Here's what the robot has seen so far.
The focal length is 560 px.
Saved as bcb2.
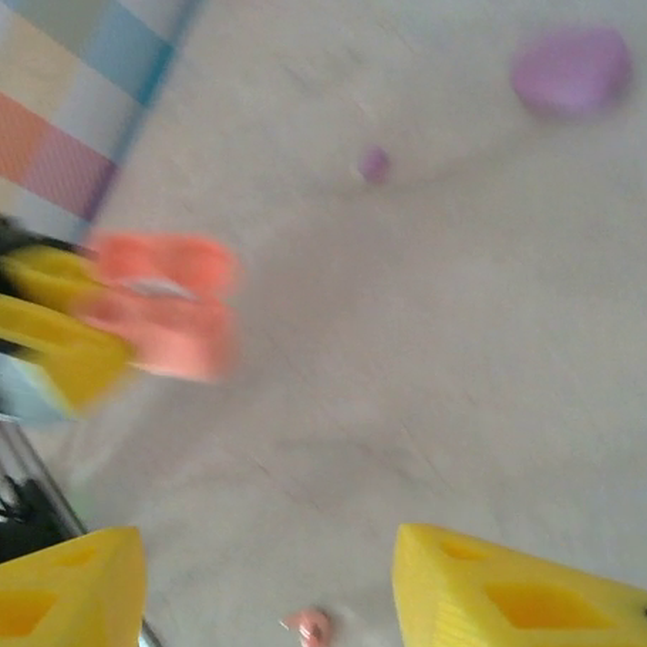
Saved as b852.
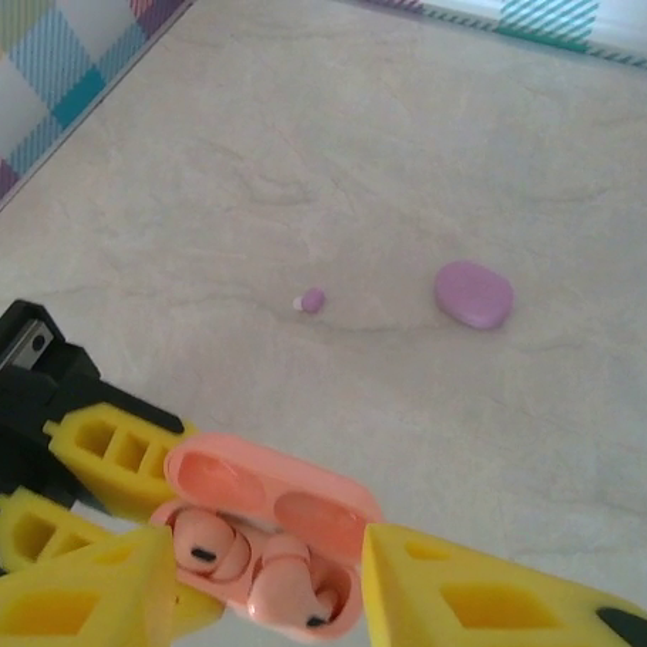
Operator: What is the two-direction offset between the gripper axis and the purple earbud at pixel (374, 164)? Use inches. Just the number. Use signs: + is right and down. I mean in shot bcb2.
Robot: (3.1, -0.5)
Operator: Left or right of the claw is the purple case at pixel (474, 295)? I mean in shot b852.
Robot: right
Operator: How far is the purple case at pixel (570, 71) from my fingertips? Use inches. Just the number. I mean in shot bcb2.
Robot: 12.4
